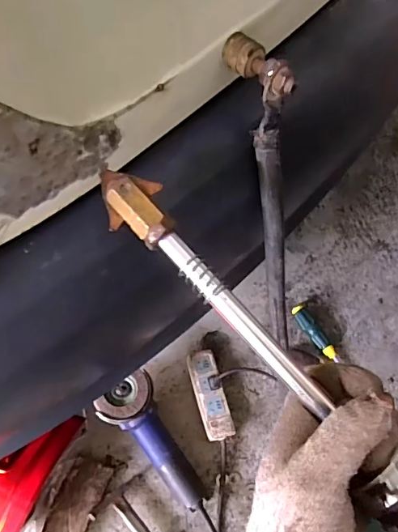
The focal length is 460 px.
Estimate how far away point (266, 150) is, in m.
0.396
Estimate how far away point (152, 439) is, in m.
0.808
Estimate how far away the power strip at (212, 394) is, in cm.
88.7
